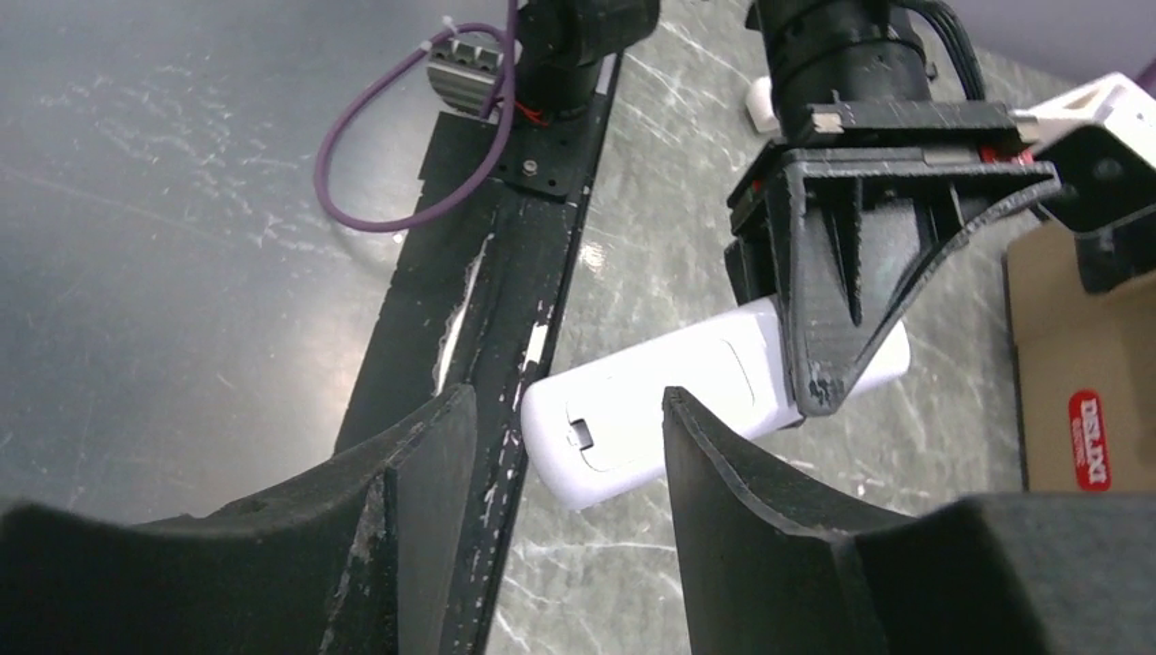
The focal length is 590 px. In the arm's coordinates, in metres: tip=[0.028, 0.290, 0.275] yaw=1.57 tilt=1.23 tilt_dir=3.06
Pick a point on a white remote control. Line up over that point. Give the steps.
White remote control: at (592, 408)
Spot straight below the gripper: (540, 429)
Offset right in the image ≈ 0.016 m
Offset up in the image ≈ 0.007 m
Image right, in the arm's axes = (cos(yaw), sin(yaw)) = (cos(1.57), sin(1.57)) = (0.001, 1.000)
Image up, in the arm's axes = (-sin(yaw), cos(yaw)) = (-1.000, 0.001)
Move = offset right × image right + offset up × image up = 0.016 × (0.001, 1.000) + 0.007 × (-1.000, 0.001) = (-0.007, 0.016) m
Target = tip + move = (0.028, 0.290) + (-0.007, 0.016) = (0.021, 0.306) m
Length of the move = √((-0.007)² + 0.016²) = 0.017 m
Lined up already (within 0.02 m)? 0.017 < 0.02, so yes
